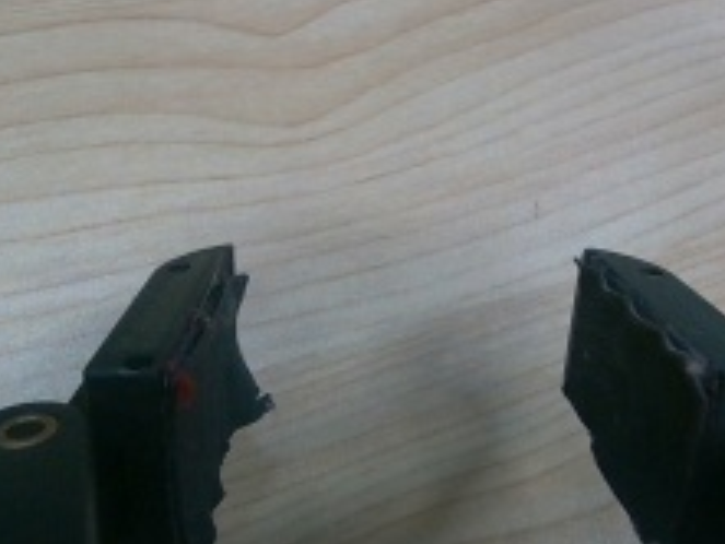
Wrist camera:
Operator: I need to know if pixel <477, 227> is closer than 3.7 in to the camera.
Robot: No.
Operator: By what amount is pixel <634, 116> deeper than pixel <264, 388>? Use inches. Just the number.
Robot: 1.6
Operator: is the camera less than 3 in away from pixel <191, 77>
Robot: No.
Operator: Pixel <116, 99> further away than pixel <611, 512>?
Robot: Yes.
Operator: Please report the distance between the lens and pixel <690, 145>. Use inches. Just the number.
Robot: 6.1
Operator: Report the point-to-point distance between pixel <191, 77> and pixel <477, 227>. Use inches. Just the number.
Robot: 2.6
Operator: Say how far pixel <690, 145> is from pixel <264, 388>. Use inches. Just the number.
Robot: 4.2
